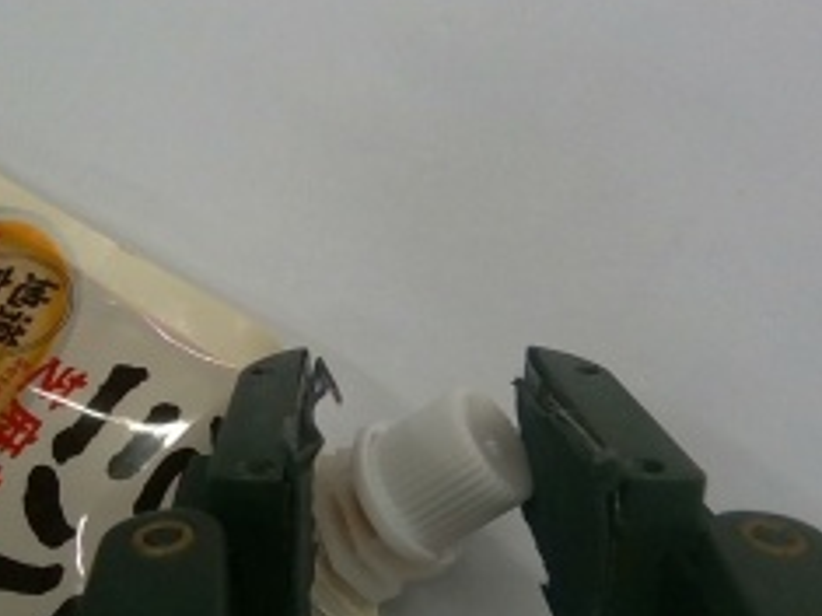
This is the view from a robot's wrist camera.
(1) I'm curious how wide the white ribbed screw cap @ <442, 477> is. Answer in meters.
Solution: 0.021 meters
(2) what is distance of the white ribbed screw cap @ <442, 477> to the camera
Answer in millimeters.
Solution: I'd say 91 millimeters.
